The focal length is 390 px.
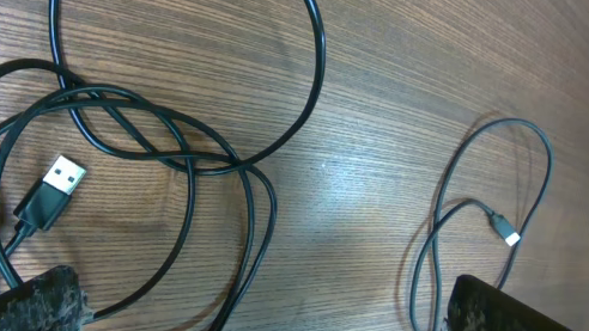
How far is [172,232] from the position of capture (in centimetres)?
19.4

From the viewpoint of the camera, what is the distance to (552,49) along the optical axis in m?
0.382

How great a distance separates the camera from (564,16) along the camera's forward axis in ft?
1.254

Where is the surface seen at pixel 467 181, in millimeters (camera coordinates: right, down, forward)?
(147, 13, 341)

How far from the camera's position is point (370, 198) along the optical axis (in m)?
0.275

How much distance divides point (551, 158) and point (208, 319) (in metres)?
0.390

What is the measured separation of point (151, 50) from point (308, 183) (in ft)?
0.388

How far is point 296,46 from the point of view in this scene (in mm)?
213

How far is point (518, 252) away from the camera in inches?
16.90

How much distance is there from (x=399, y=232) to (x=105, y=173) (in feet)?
0.707

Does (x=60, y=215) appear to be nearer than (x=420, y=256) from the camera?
Yes

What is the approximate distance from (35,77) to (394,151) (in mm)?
219

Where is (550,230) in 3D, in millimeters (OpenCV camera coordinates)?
(294, 74, 465)

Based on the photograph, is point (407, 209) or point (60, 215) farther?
point (407, 209)

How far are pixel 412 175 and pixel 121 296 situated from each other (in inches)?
8.35

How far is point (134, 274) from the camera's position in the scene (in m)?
0.186

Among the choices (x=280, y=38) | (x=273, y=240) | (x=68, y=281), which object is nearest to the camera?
(x=68, y=281)

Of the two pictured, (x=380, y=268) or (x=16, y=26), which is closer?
(x=16, y=26)

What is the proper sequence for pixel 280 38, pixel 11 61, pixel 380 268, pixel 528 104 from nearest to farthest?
1. pixel 11 61
2. pixel 280 38
3. pixel 380 268
4. pixel 528 104

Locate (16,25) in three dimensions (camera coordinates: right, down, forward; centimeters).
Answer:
(-10.6, -5.3, 13.9)

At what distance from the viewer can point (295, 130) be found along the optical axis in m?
0.201

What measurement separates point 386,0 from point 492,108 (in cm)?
15.8

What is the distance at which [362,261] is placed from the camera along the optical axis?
28.3 centimetres
